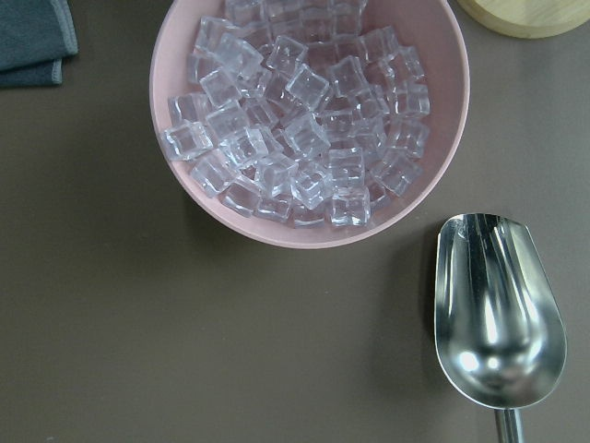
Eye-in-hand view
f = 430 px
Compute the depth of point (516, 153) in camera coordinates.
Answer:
Somewhere near 14.0 in.
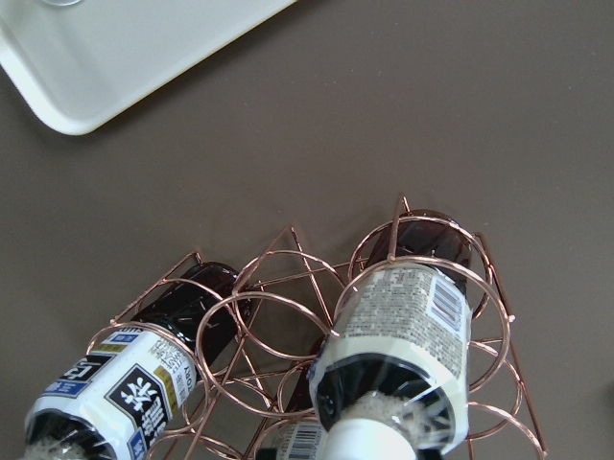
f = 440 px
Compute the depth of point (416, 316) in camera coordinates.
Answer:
Somewhere near 7.3 in.
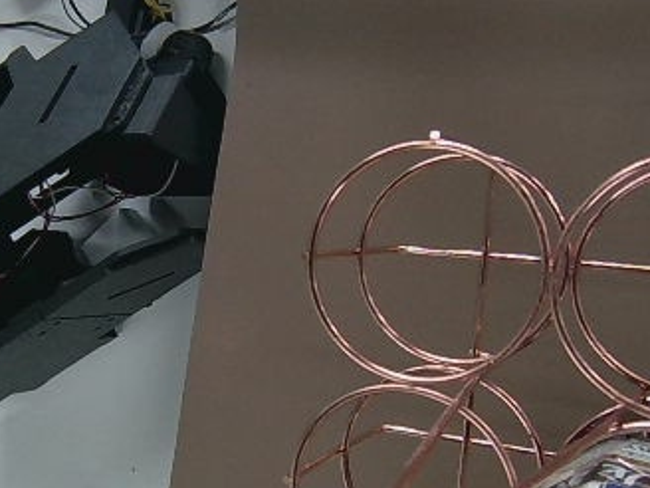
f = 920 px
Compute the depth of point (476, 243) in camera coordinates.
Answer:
Somewhere near 21.5 in.
